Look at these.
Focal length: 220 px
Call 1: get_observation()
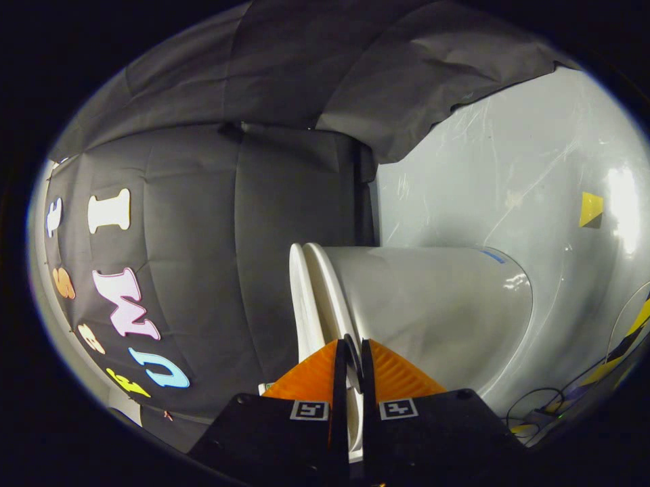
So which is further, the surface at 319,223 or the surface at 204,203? surface at 319,223
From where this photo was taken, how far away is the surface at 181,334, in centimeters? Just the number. 66
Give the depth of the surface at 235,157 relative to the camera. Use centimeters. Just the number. 62
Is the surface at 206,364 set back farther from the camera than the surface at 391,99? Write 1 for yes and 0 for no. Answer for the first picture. 1
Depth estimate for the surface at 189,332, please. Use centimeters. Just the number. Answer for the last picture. 67
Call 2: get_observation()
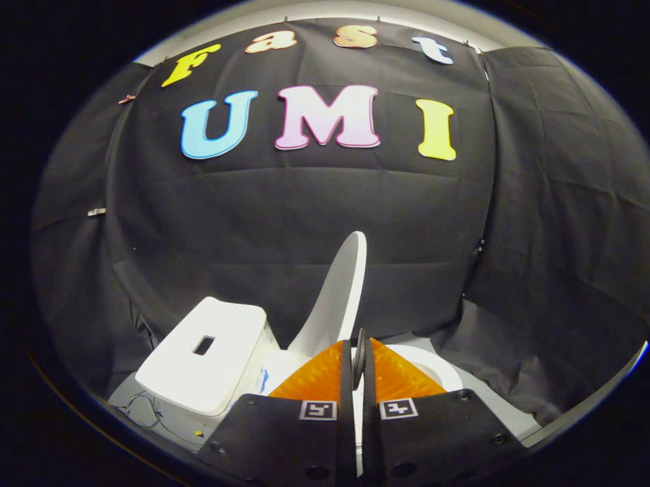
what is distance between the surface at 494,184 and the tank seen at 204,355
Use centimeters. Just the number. 115
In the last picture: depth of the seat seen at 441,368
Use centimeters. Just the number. 40
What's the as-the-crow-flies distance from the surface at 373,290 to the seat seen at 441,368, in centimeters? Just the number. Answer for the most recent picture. 45
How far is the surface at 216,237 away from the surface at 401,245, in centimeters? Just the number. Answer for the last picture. 67
